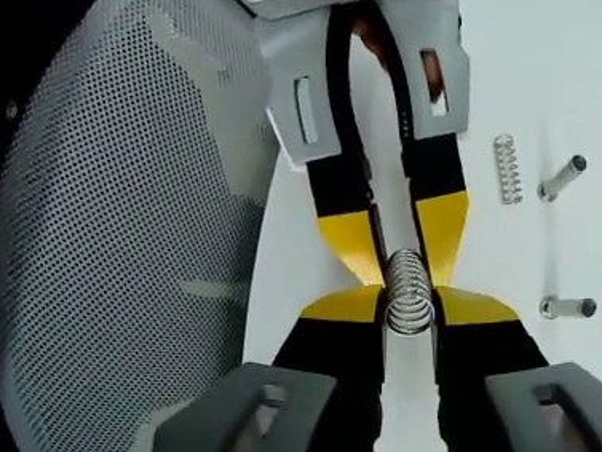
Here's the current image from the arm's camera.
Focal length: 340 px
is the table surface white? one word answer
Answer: yes
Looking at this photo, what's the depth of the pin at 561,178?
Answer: 16.8 cm
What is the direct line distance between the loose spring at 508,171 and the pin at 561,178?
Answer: 4.9 cm
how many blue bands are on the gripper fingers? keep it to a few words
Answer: none, the bands are yellow
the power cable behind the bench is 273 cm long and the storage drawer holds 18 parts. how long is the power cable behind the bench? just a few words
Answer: 273 cm
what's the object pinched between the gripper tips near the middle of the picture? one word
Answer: spring
